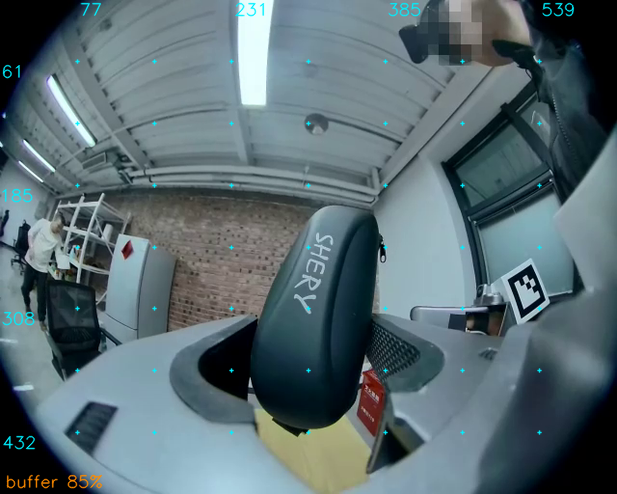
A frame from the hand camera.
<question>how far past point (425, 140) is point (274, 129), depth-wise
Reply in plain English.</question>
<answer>Behind point (425, 140), at a greater camera distance, sits point (274, 129), by 0.29 m.</answer>
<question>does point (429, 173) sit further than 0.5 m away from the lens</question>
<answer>yes</answer>
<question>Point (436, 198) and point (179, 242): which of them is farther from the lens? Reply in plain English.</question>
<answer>Of point (436, 198) and point (179, 242), the more distant from the viewpoint is point (179, 242).</answer>
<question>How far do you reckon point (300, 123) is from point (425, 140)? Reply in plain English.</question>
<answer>The vector from point (300, 123) to point (425, 140) has a length of 1.33 m.</answer>
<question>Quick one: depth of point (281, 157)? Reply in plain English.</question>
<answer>From where the picture was taken, point (281, 157) is about 1.75 m away.</answer>
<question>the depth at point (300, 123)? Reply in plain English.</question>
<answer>The distance from the camera to point (300, 123) comes out to 1.29 m.</answer>
